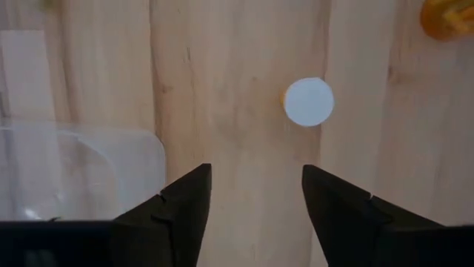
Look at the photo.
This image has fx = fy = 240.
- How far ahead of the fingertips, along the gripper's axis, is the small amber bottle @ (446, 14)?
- The forward distance from the fingertips along the gripper's axis to the small amber bottle @ (446, 14) is 7.8 cm.
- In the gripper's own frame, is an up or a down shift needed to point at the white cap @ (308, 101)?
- In the gripper's own frame, the vertical direction toward the white cap @ (308, 101) is up.
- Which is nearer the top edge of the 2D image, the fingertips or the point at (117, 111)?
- The point at (117, 111) is nearer the top of the 2D image than the fingertips.
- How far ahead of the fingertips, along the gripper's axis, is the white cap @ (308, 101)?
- The forward distance from the fingertips along the gripper's axis to the white cap @ (308, 101) is 3.3 cm.
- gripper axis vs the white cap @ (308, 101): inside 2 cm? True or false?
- False
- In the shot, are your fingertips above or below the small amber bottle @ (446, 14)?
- The fingertips appear below the small amber bottle @ (446, 14) in the shot.
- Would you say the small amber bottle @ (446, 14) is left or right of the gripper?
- The small amber bottle @ (446, 14) lies to the gripper's right.
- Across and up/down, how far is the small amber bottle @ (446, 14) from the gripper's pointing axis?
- To line the gripper up with the small amber bottle @ (446, 14) in its own frame, it should move 12.6 cm right and 7.7 cm up.
